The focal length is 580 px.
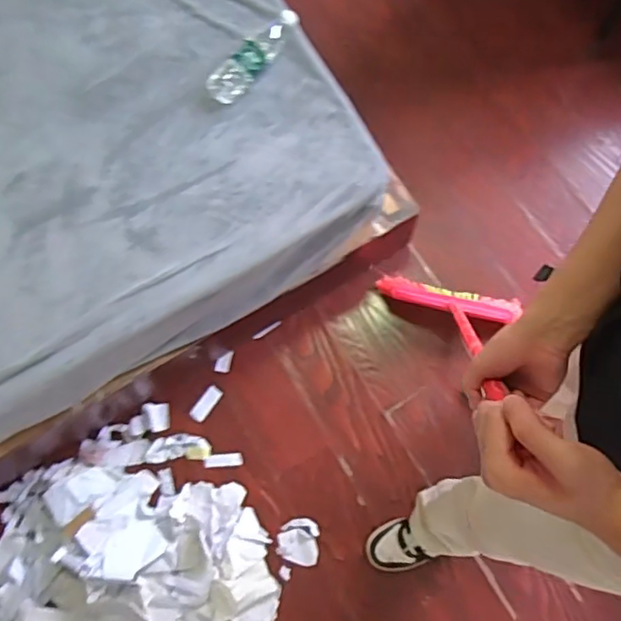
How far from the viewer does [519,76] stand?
1.555m

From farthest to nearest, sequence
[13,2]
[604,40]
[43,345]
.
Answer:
[604,40]
[13,2]
[43,345]

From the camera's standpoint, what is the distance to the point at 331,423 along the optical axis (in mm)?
1398

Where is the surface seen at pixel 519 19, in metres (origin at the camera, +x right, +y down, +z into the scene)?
(0.593, -0.826, 1.589)

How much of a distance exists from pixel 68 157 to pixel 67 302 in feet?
0.982

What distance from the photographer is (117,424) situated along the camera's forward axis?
4.648 feet

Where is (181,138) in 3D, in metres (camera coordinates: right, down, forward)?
(-0.252, -0.340, 1.130)

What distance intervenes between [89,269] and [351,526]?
2.629 ft

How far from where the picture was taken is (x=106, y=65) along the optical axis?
1.191 m

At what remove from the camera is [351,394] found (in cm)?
141.0

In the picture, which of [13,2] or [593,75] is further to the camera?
[593,75]

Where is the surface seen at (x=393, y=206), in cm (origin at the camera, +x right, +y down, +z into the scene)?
(18.3, -23.0, 126.1)

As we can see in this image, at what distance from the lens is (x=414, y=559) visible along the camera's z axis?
127.0 centimetres

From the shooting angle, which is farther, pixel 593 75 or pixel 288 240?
pixel 593 75

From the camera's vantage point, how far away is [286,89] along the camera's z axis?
1144mm

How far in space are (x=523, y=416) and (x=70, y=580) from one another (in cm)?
127.0

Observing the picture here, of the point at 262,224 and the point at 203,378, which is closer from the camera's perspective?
the point at 262,224

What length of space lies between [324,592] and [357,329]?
23.80 inches

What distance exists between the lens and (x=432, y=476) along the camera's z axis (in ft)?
4.448

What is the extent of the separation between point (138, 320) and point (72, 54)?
0.605 m

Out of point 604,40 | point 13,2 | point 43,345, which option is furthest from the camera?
point 604,40

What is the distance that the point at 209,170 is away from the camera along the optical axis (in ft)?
3.627

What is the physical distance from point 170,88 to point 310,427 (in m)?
0.815
